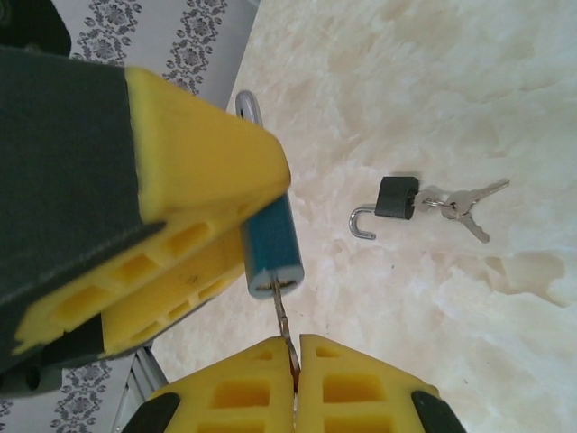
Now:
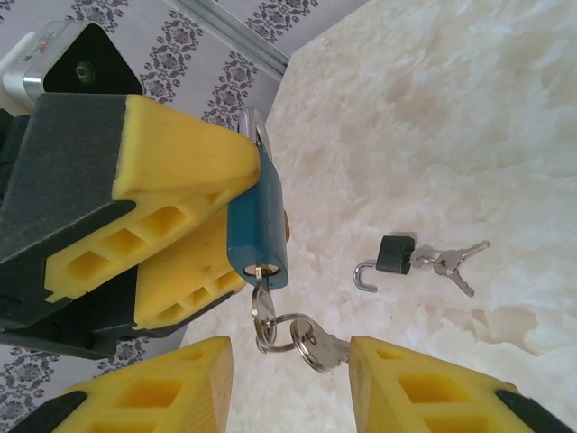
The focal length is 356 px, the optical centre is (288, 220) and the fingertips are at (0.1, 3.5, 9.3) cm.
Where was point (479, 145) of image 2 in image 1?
[497, 66]
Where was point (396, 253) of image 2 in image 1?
[398, 196]
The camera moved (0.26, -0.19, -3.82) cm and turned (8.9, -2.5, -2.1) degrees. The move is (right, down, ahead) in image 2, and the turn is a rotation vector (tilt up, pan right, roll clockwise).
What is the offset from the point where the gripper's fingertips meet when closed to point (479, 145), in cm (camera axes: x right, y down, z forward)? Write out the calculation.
In image 1: (497, 66)
Lens distortion: small
With the camera's turn undone = (497, 66) rotated by (-8.9, 2.5, 2.1) degrees = (511, 133)
Shift in x = 511 − 479 = 32 px
Pixels from centre = 511 − 288 = 223 px
Depth = (focal length × move right − pixels from centre × move ahead) / shift = (356 × 0.26 − 223 × (-3.82)) / 32 = (92.56 − (-851.86)) / 32 = 944.42 / 32 = 29.5 cm
Right of the camera ≈ 16.0 cm
Down from the camera ≈ -6.3 cm
Offset = (right, down, depth) − fingertips = (16.0, -6.3, 29.5) − (0.1, 3.5, 9.3) = (15.9, -9.8, 20.2) cm
If I closed now, would that point be between the fingertips? no
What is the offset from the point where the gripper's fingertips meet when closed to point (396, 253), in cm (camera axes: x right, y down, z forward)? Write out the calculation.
In image 1: (398, 196)
Lens distortion: small
With the camera's turn undone = (398, 196) rotated by (-8.9, 2.5, 2.1) degrees = (415, 256)
Shift in x = 415 − 396 = 19 px
Pixels from centre = 415 − 288 = 127 px
Depth = (focal length × move right − pixels from centre × move ahead) / shift = (356 × 0.26 − 127 × (-3.82)) / 19 = (92.56 − (-485.14)) / 19 = 577.7 / 19 = 30.4 cm
Right of the camera = (x − centre x) × depth / focal length = (396 − 288) × 30.4 / 356 = 9.2 cm
Down from the camera = (y − centre y) × depth / focal length = (253 − 220) × 30.4 / 356 = 2.8 cm
Offset = (right, down, depth) − fingertips = (9.2, 2.8, 30.4) − (0.1, 3.5, 9.3) = (9.1, -0.7, 21.1) cm
If I closed now, would that point be between the fingertips? no
